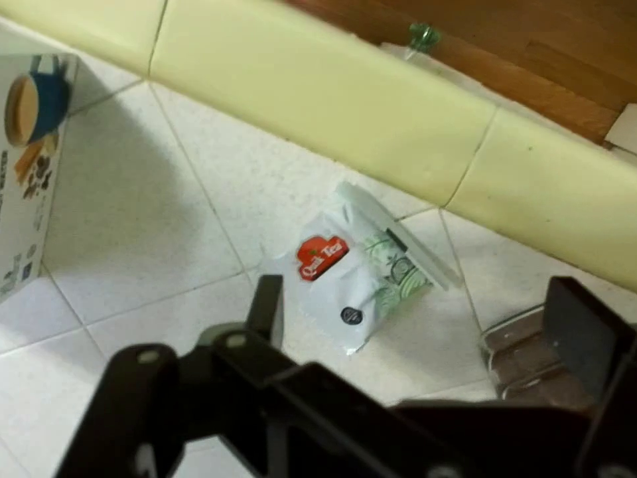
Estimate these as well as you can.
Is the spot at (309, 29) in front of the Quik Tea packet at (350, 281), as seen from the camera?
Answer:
Yep
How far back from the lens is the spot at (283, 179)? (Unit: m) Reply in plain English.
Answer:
The spot at (283, 179) lies at roughly 0.244 m from the camera.
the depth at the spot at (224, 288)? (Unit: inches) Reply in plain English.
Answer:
From the viewpoint of this photo, the spot at (224, 288) is 10.7 in away.
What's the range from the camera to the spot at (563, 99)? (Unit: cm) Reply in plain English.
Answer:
Relative to the camera, the spot at (563, 99) sits at a depth of 102.7 cm.
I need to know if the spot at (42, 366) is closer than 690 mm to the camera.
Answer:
Yep
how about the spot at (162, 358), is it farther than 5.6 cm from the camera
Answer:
Yep
